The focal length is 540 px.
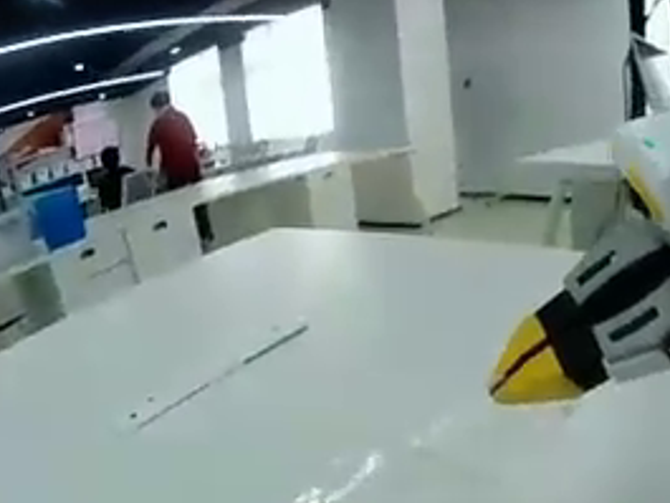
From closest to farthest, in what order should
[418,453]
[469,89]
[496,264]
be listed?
1. [418,453]
2. [496,264]
3. [469,89]

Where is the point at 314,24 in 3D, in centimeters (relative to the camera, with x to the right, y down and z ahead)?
(-33.7, -252.6, 557.7)

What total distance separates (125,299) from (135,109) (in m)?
5.908

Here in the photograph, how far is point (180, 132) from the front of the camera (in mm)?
4752

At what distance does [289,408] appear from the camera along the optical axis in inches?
20.87

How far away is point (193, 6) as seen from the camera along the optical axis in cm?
550.0

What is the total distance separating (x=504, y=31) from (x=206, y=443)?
5.312 meters

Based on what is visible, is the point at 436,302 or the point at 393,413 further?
the point at 436,302

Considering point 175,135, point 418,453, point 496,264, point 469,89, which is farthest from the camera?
point 469,89

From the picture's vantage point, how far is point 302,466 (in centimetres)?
43.1

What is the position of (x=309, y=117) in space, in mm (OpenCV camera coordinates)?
(-322, -1480, 5807)

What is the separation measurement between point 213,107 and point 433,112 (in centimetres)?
293.1

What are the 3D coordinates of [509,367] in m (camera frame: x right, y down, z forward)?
(0.092, 0.061, 0.269)

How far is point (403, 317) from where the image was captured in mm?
717

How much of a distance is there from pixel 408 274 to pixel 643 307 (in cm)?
67.6

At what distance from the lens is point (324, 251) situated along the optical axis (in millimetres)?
1154

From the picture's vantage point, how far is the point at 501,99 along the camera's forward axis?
200.20 inches

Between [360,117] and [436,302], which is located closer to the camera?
[436,302]

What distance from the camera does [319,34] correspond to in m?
5.567

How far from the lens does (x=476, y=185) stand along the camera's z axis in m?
5.440

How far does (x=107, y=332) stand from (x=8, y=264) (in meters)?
1.753

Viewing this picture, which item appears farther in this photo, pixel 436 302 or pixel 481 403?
pixel 436 302

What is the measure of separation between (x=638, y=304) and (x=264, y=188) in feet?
10.793
